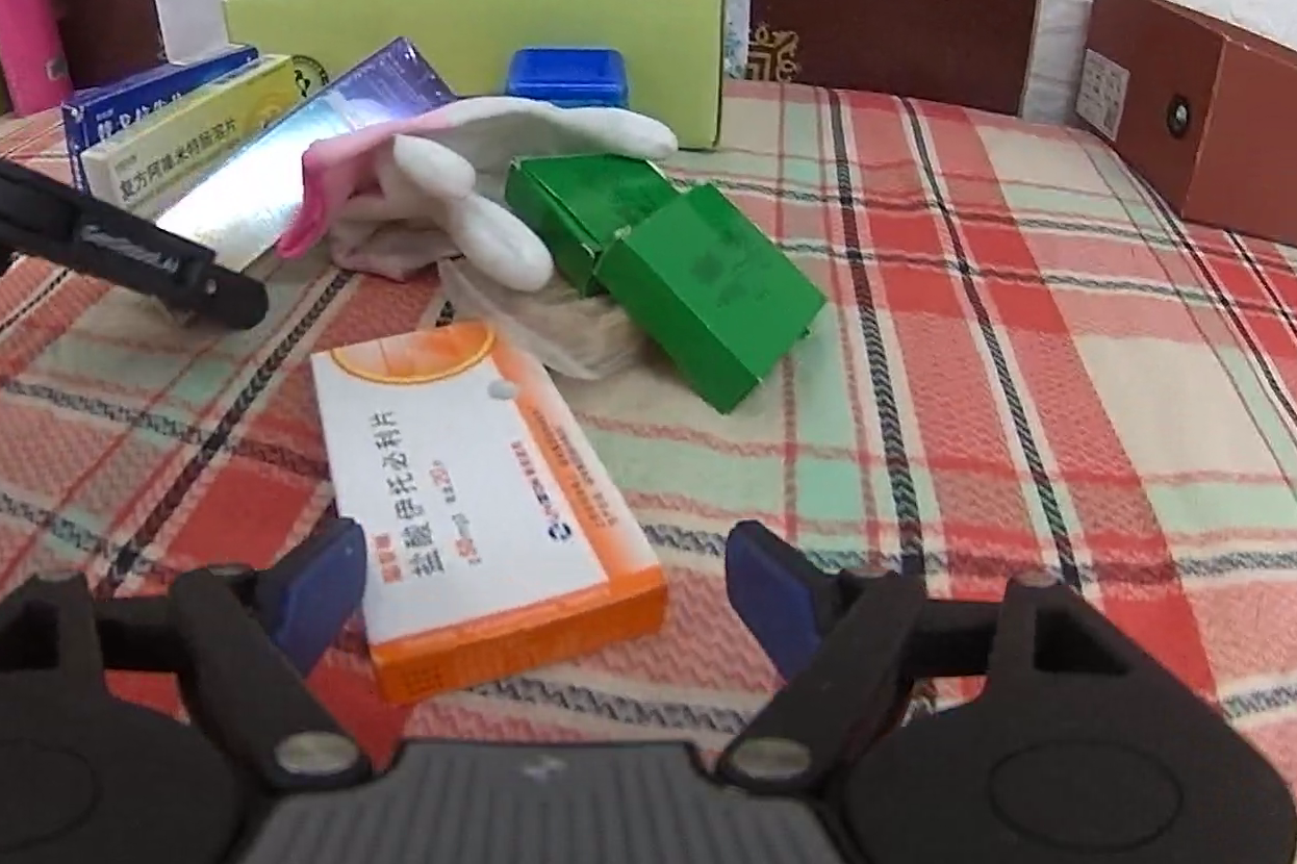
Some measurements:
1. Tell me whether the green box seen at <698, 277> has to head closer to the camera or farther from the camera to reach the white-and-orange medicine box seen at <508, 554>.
closer
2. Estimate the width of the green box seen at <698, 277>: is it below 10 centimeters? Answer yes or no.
yes
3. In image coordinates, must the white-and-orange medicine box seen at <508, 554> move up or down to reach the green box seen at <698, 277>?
up
